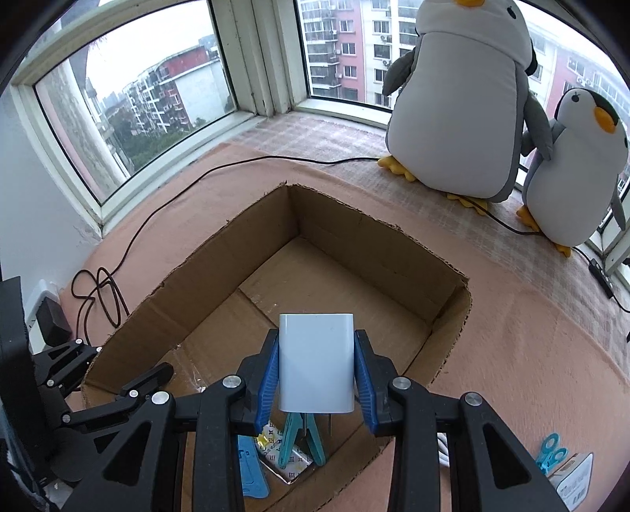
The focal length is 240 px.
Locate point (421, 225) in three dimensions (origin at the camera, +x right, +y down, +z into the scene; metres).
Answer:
(0.110, -0.050, 0.237)

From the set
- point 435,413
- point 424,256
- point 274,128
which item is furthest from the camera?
point 274,128

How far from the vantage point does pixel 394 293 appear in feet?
0.61

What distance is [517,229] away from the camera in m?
0.22

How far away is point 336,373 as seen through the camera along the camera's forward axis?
0.10 m

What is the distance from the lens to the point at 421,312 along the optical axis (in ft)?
0.57

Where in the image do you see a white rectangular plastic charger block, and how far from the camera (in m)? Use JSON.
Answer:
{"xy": [316, 362], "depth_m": 0.103}

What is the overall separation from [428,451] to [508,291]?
213 millimetres

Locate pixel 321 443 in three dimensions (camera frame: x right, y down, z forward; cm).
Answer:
(0.3, 11.7, 13.8)

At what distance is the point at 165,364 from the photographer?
0.532 feet

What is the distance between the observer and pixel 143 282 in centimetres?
23.6

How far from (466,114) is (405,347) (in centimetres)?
22.9

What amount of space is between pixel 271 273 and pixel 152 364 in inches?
5.62

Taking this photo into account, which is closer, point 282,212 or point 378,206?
point 282,212

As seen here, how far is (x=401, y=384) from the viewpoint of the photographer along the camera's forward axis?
0.07m

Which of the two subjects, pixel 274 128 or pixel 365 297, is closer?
pixel 365 297

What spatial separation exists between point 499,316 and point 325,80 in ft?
1.65

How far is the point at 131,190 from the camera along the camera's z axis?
1.063 ft
